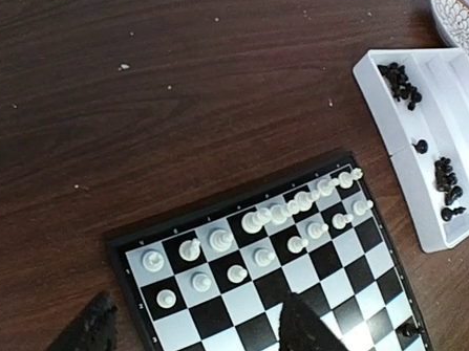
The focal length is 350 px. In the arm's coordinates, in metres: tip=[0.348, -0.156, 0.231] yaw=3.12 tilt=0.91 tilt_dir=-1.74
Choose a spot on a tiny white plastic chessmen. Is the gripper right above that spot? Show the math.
Tiny white plastic chessmen: at (154, 261)
Spot straight below the gripper: (152, 300)
Offset right in the image ≈ 0.000 m
Offset up in the image ≈ 0.034 m
Image right, in the arm's axes = (cos(yaw), sin(yaw)) = (cos(3.12), sin(3.12)) = (-1.000, 0.022)
Image up, in the arm's axes = (-sin(yaw), cos(yaw)) = (-0.022, -1.000)
Move = offset right · image right + offset up · image up = 0.000 · (-1.000, 0.022) + 0.034 · (-0.022, -1.000) = (-0.001, -0.034) m
New position = tip + move = (0.348, -0.156) + (-0.001, -0.034) = (0.347, -0.190) m
Length of the move = √((-0.001)² + (-0.034)²) = 0.034 m
Lined up (within 0.02 m)? 0.034 ≥ 0.02, so no
